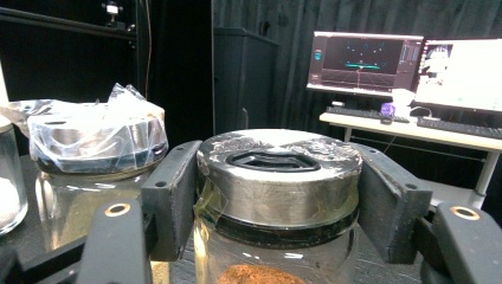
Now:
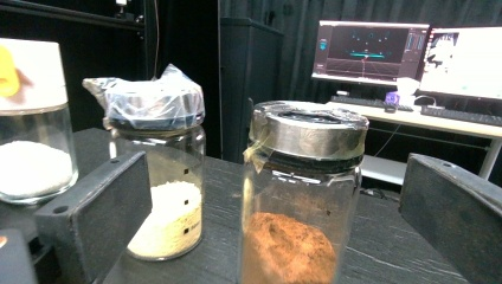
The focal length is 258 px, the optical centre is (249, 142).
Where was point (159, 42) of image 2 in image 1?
[151, 51]
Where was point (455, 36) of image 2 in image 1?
[449, 47]
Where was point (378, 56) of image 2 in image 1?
[373, 66]
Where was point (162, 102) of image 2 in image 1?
[100, 136]
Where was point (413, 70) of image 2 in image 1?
[408, 81]
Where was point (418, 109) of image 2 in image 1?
[414, 120]
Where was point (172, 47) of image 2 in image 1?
[164, 57]
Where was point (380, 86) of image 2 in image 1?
[375, 97]
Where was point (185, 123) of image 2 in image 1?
[135, 162]
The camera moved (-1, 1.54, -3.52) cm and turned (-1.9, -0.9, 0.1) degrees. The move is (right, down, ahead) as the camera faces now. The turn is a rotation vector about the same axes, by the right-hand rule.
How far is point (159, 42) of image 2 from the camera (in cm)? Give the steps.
Same point in image 1: (151, 51)
Lens distortion: small
With the camera's turn undone = (151, 51) rotated by (1.9, 0.9, -0.1) degrees = (154, 42)
Parallax in x = 154 - 159 = -5 px, too small to triangulate
Estimated depth ≈ 136.9 cm
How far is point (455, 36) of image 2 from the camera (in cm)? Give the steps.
Same point in image 1: (449, 47)
Lens distortion: small
With the camera's turn undone = (449, 47) rotated by (1.9, 0.9, -0.1) degrees = (458, 36)
Parallax in x = 458 - 455 = 3 px, too small to triangulate
Estimated depth ≈ 132.7 cm
